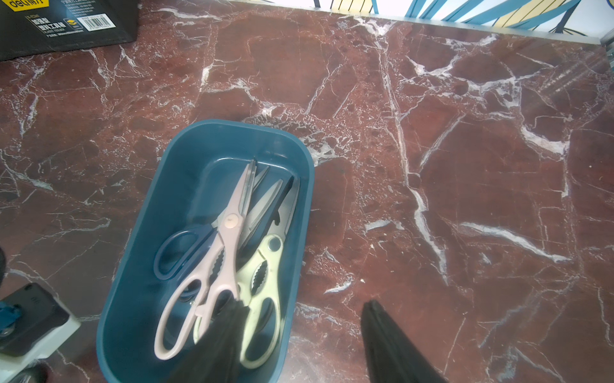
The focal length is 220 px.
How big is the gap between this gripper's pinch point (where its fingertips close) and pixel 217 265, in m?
0.163

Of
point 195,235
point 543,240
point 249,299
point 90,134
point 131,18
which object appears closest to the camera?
point 249,299

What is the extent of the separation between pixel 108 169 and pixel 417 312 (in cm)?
43.5

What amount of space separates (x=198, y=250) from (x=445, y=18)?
54.6cm

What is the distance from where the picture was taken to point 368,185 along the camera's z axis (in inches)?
11.48

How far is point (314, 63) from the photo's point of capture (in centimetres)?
35.1

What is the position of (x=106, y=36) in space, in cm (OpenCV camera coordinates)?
(-31.3, -22.8, 34.5)

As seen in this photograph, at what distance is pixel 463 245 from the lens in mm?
268

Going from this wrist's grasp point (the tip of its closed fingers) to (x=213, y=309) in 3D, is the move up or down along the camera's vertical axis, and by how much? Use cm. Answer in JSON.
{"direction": "down", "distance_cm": 5.9}

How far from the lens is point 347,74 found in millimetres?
345

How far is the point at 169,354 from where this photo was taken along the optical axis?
7.48 inches

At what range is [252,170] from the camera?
0.289 m

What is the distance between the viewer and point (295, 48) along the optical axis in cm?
36.1

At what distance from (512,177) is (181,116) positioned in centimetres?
47.8

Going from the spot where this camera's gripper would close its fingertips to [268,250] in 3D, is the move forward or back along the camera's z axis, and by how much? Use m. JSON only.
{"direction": "forward", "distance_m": 0.149}

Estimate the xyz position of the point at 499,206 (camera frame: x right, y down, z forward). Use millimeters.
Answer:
(259, 21, 282)

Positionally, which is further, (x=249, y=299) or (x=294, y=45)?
(x=294, y=45)

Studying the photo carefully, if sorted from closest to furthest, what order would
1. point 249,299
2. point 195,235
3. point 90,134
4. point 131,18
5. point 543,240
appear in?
point 249,299 < point 195,235 < point 543,240 < point 90,134 < point 131,18

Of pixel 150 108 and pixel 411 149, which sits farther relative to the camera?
pixel 150 108

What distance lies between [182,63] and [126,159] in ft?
0.556

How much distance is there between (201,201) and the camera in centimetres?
28.1

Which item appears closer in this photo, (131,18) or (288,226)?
(288,226)

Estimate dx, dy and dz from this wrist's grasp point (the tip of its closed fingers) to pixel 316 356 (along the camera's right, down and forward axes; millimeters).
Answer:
(15, 121, 141)

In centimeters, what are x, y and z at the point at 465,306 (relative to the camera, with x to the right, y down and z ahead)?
(18.9, 12.7, 24.9)

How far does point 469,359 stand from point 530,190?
21.8 cm

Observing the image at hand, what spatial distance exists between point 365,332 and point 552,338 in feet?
0.998

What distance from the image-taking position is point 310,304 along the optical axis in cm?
25.1
